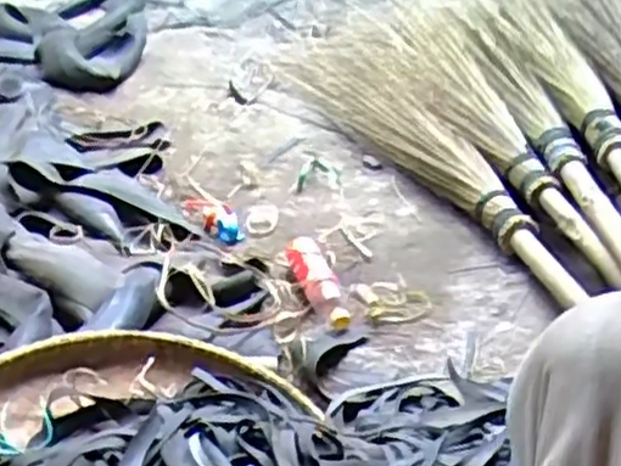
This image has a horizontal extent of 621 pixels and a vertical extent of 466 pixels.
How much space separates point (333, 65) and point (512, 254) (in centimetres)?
53.9

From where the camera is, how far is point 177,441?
91.2cm

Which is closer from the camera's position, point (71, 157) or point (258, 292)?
point (258, 292)

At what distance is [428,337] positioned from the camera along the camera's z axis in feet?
3.943

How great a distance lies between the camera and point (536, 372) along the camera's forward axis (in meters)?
0.432

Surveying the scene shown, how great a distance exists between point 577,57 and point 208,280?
27.72 inches

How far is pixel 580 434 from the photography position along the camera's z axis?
396mm

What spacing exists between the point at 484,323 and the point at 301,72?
0.689m

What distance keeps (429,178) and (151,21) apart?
824mm

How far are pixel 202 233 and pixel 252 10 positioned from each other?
2.333 ft

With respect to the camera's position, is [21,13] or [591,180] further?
[21,13]

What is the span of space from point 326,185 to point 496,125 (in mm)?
306

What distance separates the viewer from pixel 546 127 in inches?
55.69

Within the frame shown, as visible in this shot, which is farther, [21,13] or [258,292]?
[21,13]

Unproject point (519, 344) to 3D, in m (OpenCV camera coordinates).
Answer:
(0.293, 0.157, 1.180)

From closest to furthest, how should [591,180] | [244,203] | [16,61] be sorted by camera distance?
1. [591,180]
2. [244,203]
3. [16,61]

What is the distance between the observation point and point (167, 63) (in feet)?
5.567

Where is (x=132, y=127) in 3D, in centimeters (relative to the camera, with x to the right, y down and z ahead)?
(-31.6, -18.7, 150.9)

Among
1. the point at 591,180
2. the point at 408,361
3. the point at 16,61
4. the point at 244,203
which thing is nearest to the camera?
the point at 408,361

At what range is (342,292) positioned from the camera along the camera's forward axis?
4.114ft

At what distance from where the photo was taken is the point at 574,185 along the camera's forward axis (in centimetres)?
132.3

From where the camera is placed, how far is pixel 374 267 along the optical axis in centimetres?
132.9

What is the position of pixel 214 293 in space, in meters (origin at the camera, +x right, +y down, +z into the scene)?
(-0.136, 0.087, 1.199)
